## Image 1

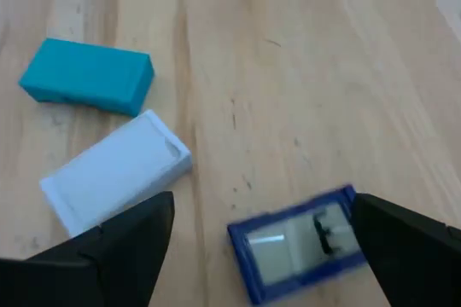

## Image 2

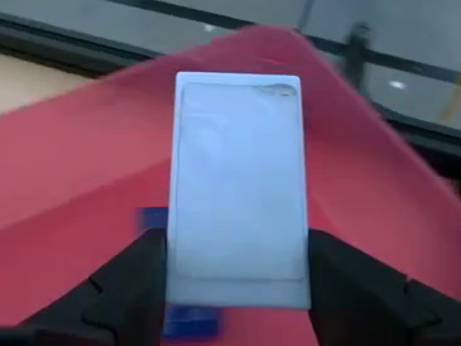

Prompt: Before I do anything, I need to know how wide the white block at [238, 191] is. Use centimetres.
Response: 3.3 centimetres.

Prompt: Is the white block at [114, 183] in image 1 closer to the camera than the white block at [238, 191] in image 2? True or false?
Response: False.

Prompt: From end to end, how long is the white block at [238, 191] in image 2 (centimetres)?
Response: 6.0 centimetres.

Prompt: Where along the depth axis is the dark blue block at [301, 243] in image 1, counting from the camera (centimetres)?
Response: 11.7 centimetres.

